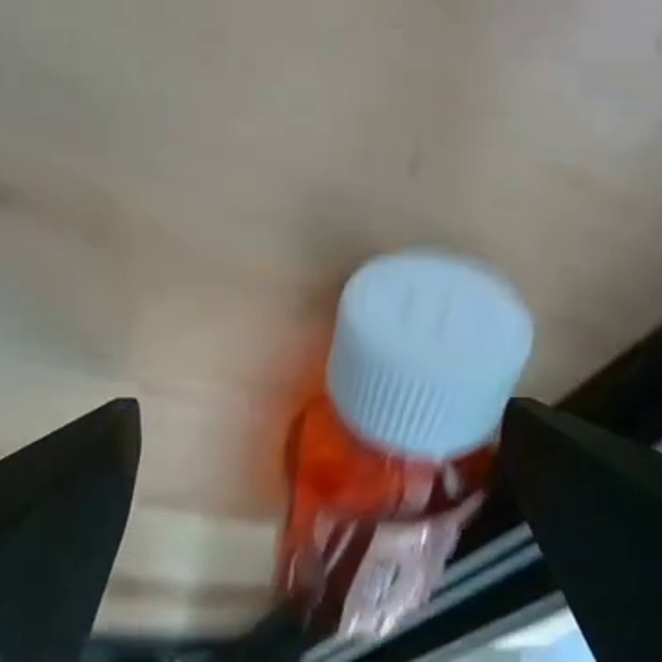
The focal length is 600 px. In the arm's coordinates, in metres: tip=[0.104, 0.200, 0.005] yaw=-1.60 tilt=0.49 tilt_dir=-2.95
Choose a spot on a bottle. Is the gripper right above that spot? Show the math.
Bottle: at (377, 561)
Where the gripper would land: (319, 336)
Gap right in the image ~ 0.009 m
Gap up in the image ~ -0.035 m
Image right, in the arm's axes = (cos(yaw), sin(yaw)) = (cos(-1.60), sin(-1.60)) = (-0.029, -1.000)
Image up, in the arm's axes = (-sin(yaw), cos(yaw)) = (1.000, -0.029)
Move = gap right * image right + gap up * image up = 0.009 * (-0.029, -1.000) + (-0.035) * (1.000, -0.029) = (-0.035, -0.008) m
Target = tip + move = (0.104, 0.200) + (-0.035, -0.008) = (0.069, 0.192) m
Distance to move = sqrt((-0.035)**2 + (-0.008)**2) = 0.036 m
Lined up (within 0.02 m)? 0.036 >= 0.02, so no
